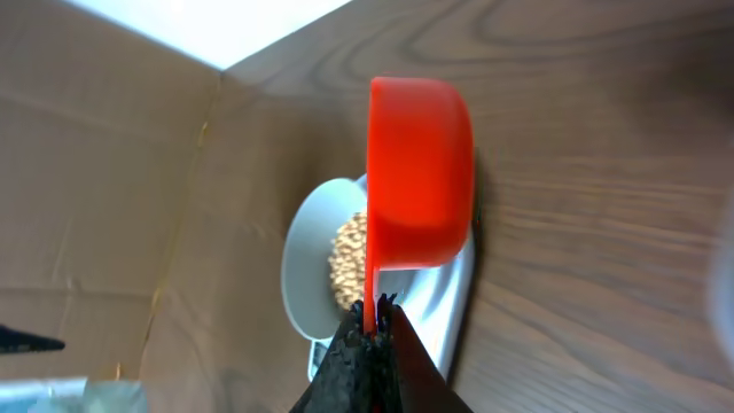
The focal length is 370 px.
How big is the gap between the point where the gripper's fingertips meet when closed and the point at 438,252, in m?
0.031

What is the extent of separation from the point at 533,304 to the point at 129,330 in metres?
0.996

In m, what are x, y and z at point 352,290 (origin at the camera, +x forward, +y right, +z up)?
(0.292, -0.009, -0.068)

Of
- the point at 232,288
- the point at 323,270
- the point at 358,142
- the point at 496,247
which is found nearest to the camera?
the point at 496,247

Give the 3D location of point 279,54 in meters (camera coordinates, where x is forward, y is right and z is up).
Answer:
(0.679, -0.154, 0.275)

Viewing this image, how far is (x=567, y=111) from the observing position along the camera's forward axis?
0.814ft

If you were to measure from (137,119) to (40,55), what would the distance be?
20.3 centimetres

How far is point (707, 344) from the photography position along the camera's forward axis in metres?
0.172

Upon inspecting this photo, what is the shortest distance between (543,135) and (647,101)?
60mm

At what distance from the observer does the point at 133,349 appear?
36.27 inches

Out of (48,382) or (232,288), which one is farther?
(48,382)

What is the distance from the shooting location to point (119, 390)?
916mm

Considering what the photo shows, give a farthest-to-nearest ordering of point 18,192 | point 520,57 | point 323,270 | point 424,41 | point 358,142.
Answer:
point 18,192 → point 358,142 → point 424,41 → point 323,270 → point 520,57

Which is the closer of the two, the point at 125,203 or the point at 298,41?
the point at 298,41

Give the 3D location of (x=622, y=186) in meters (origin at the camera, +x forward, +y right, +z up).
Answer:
(0.213, 0.149, 0.011)

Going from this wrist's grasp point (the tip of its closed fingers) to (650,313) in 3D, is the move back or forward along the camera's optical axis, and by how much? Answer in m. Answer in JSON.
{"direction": "forward", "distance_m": 0.095}

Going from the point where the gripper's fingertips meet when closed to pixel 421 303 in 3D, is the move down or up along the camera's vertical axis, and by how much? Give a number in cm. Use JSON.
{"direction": "down", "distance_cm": 3.4}

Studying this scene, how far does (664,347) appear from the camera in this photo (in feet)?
0.601

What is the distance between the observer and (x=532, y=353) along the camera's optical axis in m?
0.230

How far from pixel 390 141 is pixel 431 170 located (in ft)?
0.043

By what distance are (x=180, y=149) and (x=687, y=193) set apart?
0.985 metres

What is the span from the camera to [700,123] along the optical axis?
7.58 inches

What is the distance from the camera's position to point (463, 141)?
0.102 meters

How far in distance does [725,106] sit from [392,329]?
221mm

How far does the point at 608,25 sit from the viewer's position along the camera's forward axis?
0.240m

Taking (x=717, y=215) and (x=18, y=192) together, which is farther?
(x=18, y=192)

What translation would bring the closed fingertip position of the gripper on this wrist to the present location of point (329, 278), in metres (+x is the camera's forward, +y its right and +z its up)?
(0.229, -0.029, -0.029)
